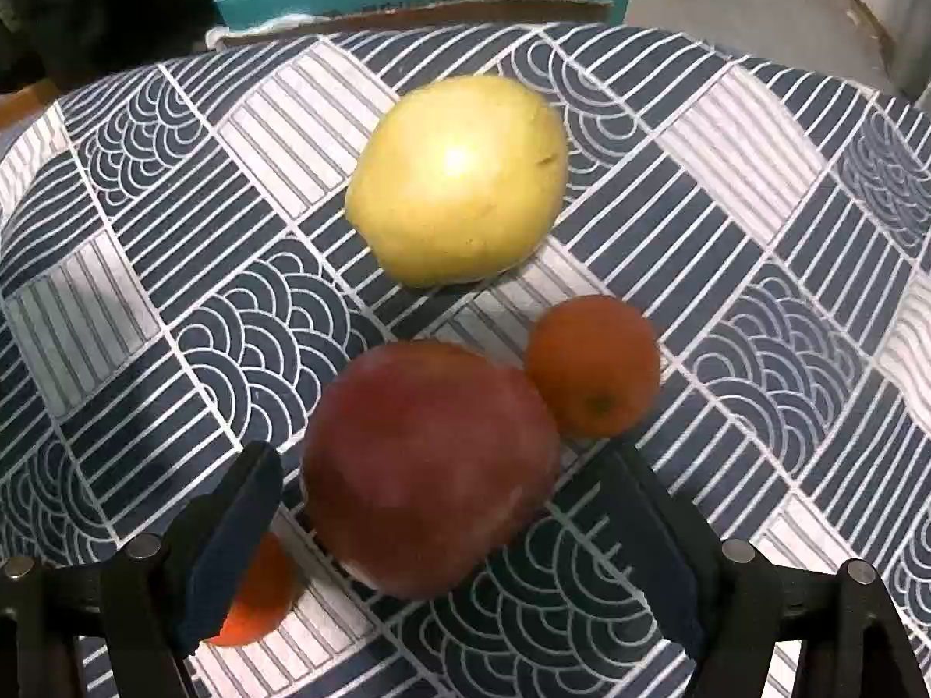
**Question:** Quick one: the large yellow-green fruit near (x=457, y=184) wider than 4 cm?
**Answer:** Yes.

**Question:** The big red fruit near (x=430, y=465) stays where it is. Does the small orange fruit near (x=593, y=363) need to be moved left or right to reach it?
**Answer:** left

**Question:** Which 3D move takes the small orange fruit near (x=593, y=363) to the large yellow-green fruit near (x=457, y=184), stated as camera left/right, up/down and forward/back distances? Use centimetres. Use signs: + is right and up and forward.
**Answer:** -3.9, 5.2, 0.3

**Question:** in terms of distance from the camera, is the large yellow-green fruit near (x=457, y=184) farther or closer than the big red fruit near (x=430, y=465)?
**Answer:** farther

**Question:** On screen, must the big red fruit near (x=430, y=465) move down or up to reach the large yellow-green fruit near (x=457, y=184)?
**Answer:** up

